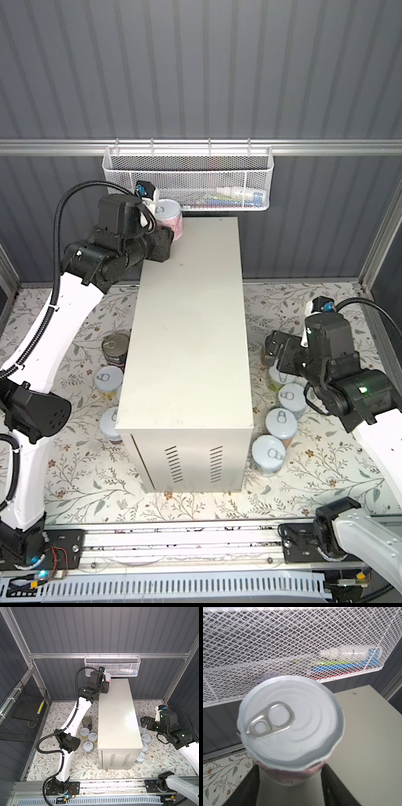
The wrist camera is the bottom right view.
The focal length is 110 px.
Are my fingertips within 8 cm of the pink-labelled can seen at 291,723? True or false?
true
